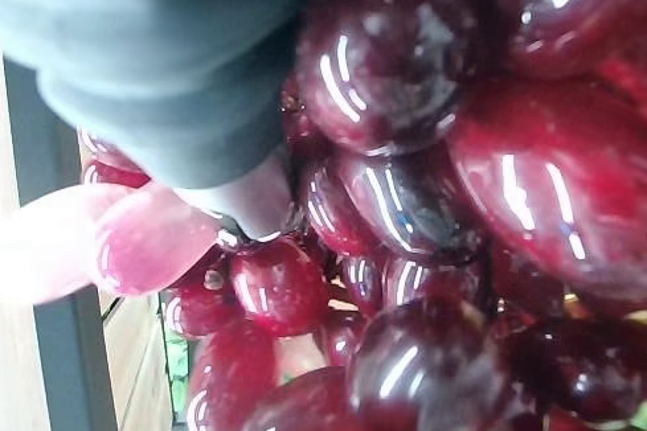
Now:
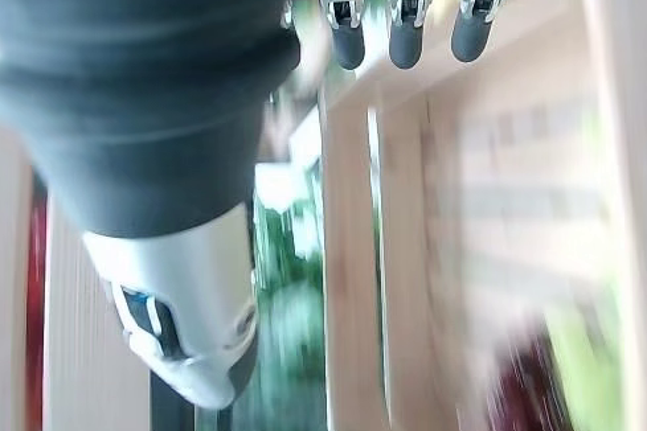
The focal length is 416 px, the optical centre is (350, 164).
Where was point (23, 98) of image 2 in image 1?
moved
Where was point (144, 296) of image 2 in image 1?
moved
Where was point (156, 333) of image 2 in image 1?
moved
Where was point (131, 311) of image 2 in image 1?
moved
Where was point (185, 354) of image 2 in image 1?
moved
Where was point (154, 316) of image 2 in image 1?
moved
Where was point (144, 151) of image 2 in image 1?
on the gripper
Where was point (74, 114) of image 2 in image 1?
moved
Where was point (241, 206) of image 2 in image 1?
on the gripper
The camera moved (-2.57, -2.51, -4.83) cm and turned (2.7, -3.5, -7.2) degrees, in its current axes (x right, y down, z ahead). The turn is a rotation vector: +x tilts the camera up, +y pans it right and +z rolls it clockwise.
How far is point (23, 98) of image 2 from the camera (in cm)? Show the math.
Match in image 1: it moved, so can't triangulate
Depth ≈ 5.2 cm
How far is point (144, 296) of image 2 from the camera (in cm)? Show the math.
Match in image 1: it moved, so can't triangulate
Depth ≈ 7.5 cm
